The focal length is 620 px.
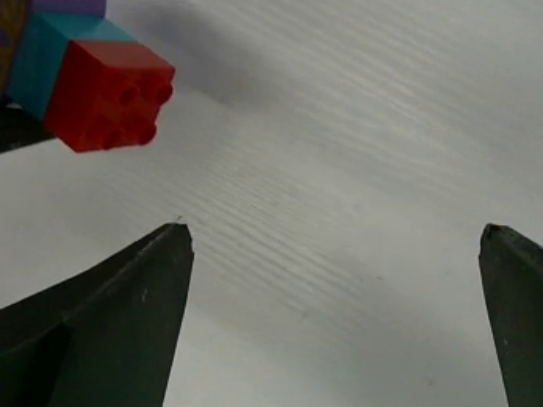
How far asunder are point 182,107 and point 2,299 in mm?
146

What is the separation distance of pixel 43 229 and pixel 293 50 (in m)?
0.153

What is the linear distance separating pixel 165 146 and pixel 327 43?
8.4cm

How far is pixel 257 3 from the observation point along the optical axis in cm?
23.4

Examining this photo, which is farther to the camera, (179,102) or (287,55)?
(179,102)

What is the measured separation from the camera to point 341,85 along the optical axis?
0.225 m

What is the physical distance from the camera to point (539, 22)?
191 mm

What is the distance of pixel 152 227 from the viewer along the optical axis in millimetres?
275

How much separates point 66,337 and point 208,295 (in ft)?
0.589

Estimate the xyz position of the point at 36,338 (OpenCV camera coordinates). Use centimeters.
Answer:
(-3.0, 1.7, 8.4)

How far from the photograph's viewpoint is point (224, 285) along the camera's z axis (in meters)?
0.264

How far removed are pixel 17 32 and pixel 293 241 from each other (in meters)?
0.123

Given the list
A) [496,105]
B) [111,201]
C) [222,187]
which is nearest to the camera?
[496,105]

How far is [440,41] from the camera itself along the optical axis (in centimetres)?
20.6

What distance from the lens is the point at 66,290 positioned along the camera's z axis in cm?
10.6

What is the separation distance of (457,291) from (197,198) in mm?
111

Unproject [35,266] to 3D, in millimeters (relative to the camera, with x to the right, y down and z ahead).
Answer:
(-112, 30, 310)

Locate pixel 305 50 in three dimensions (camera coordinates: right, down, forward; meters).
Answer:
(0.013, -0.057, 0.229)

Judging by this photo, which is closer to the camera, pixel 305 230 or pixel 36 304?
pixel 36 304

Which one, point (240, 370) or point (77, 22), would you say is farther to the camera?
point (240, 370)

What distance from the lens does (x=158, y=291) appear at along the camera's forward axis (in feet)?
0.428

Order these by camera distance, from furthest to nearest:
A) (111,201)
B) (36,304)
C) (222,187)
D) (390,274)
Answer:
(111,201) → (222,187) → (390,274) → (36,304)

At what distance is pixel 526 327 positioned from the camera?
0.110 metres
